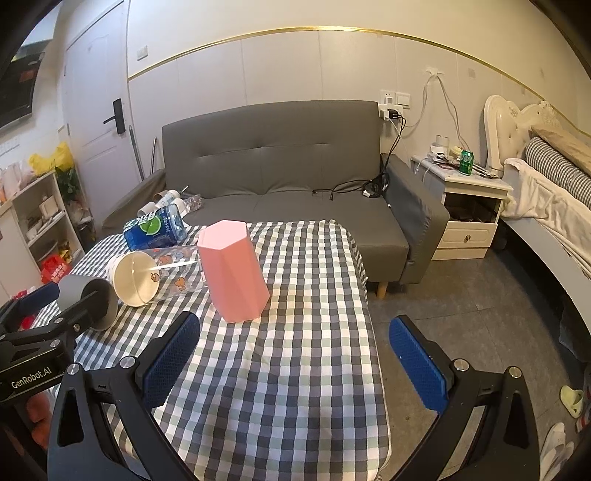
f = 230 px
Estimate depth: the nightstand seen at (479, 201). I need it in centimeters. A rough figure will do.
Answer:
Approximately 99 cm.
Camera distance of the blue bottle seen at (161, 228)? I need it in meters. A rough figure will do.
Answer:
Approximately 0.34 m.
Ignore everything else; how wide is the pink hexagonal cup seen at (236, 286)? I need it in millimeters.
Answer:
Approximately 55 mm.
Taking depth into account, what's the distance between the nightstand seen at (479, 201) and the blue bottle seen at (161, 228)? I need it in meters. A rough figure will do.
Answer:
Approximately 1.47 m.
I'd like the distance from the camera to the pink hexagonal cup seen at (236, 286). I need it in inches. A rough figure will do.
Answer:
Approximately 8 in.
